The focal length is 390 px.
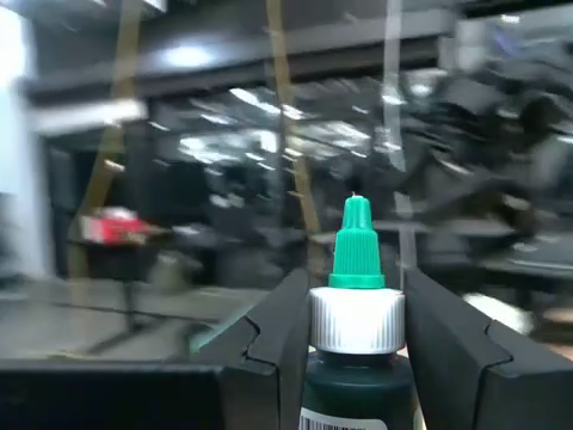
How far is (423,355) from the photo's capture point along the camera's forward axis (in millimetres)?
82

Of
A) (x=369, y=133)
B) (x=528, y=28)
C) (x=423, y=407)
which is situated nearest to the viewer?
(x=423, y=407)

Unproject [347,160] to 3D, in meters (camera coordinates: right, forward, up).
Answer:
(0.527, 3.263, 0.461)

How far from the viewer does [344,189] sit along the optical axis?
327.6 centimetres

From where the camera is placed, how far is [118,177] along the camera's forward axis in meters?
4.300

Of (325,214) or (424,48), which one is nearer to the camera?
(424,48)

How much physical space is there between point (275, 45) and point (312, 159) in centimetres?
103.3

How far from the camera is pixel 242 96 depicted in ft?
12.131

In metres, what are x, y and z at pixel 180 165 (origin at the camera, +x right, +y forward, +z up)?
(-1.079, 4.085, 0.510)

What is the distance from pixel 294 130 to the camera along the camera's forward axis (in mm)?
3493

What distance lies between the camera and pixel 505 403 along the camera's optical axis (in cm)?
5.2

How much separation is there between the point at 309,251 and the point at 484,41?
1.834m

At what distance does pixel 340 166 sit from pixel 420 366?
3277mm

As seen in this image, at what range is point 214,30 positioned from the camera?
362.5cm

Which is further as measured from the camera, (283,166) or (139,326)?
(283,166)

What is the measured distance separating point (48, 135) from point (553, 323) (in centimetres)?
506.6

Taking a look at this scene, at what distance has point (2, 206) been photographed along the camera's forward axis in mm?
3866

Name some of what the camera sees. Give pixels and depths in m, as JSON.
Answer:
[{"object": "dark green bottle", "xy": [352, 357], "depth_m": 0.092}, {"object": "silver collar", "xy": [357, 325], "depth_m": 0.090}]
